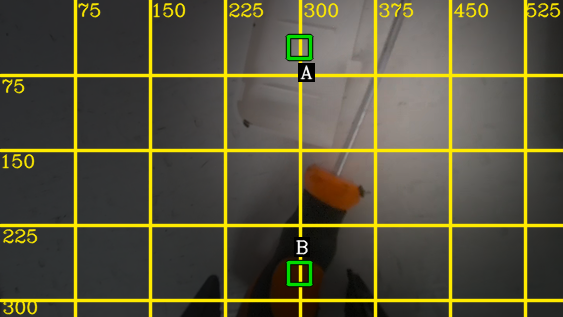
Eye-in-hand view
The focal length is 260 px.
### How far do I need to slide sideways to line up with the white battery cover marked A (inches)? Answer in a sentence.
The lateral move that lines the hand up with the white battery cover marked A is 0.3 inches right.

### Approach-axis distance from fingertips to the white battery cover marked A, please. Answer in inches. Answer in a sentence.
The approach depth from the fingertips to the white battery cover marked A is about 1.6 inches.

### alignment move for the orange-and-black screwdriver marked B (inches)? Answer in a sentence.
Getting the TCP in line with the orange-and-black screwdriver marked B takes 0.2 inches right and 0.6 inches up.

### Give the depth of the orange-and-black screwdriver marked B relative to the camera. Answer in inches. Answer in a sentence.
The distance from the camera to the orange-and-black screwdriver marked B is 3.2 inches.

